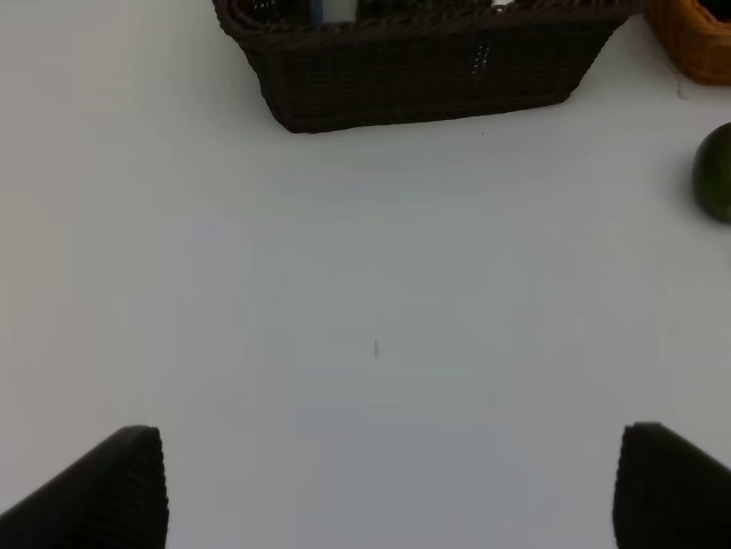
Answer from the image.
the dark basket at pixel column 417, row 60 horizontal offset from tool tip: 31 mm to the right
Hand cam up/down from the gripper's centerline for the dark basket at pixel column 417, row 60: Up
gripper advance to level with the dark basket at pixel column 417, row 60: 401 mm
